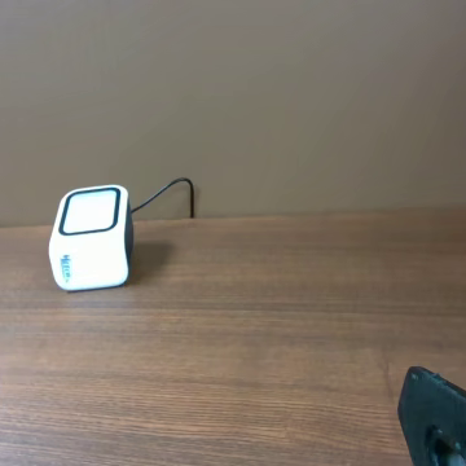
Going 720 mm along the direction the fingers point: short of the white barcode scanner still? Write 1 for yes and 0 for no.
0
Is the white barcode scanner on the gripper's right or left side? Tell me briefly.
That's left.
